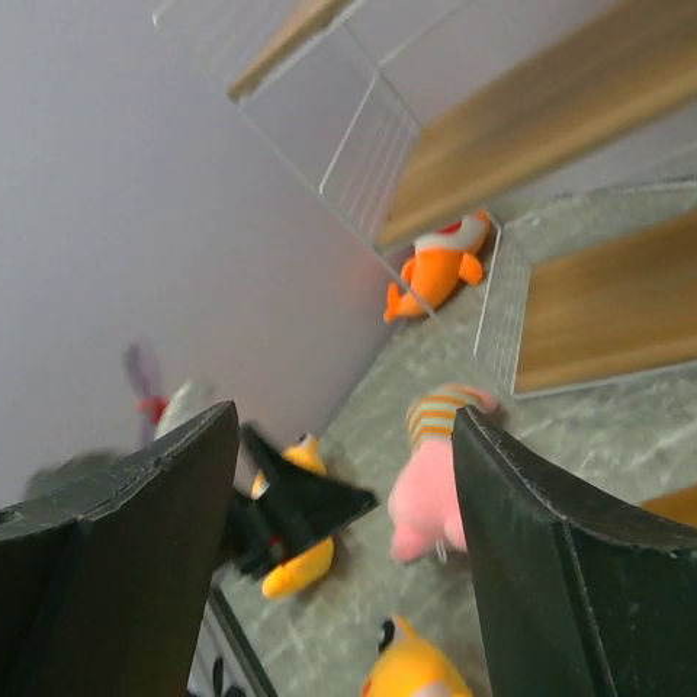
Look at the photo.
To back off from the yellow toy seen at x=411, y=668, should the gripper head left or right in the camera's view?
left
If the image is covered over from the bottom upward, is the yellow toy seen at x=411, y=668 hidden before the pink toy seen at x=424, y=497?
yes
